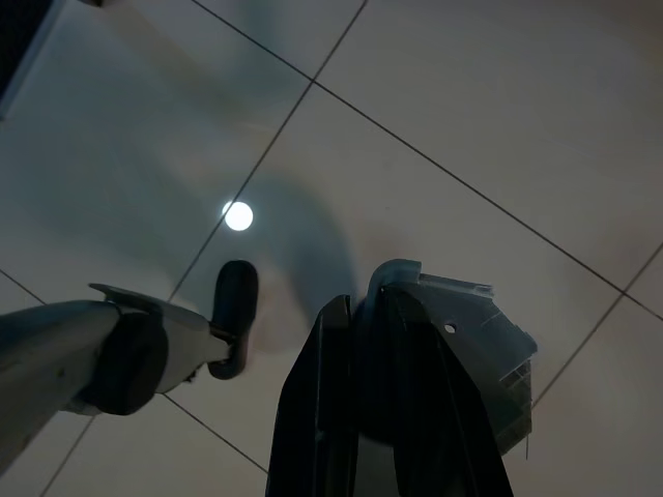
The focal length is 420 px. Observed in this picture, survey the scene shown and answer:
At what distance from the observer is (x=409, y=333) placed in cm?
8.5

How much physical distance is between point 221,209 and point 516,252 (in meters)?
0.48

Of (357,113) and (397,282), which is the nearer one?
(397,282)

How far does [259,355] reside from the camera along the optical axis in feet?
2.24

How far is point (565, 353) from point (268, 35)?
2.286 ft

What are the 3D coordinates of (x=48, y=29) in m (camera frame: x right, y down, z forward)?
(-0.506, -0.375, 0.741)

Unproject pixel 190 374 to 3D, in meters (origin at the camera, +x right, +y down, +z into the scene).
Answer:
(-0.160, 0.150, 0.468)

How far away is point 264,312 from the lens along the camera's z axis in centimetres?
68.3

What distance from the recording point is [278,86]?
0.69m

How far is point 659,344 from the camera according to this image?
2.076ft

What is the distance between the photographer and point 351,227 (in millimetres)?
671

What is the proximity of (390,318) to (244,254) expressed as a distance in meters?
0.61

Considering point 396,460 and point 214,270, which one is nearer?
point 396,460

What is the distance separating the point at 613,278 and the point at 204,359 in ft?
2.01

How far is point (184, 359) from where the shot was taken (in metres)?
0.44

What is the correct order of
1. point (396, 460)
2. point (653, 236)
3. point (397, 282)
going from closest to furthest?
1. point (396, 460)
2. point (397, 282)
3. point (653, 236)

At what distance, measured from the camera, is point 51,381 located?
10.31 inches

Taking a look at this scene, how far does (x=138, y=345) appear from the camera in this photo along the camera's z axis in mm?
329

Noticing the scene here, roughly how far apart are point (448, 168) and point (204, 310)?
1.504 ft

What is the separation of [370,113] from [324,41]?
0.14m

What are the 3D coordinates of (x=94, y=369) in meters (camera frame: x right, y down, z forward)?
(-0.176, 0.095, 0.306)

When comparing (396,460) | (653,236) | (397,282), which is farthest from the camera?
(653,236)

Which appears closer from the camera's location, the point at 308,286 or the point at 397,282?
the point at 397,282
